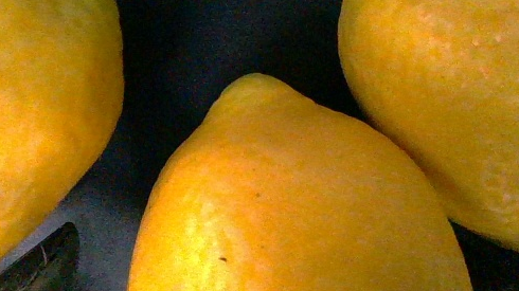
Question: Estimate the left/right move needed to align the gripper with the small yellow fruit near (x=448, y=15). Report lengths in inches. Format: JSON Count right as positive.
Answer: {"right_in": 1.0}

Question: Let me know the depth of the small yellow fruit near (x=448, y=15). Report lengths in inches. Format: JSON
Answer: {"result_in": 2.4}

